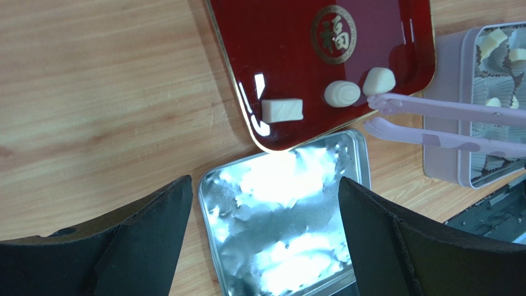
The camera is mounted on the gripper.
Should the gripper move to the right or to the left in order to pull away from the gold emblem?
Left.

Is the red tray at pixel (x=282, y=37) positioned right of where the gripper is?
Yes.

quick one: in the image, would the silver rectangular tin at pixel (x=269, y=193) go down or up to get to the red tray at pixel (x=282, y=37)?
Up.

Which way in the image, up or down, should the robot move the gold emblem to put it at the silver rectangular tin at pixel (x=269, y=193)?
Down.

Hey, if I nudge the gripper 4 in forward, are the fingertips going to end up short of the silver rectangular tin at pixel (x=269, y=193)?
No.

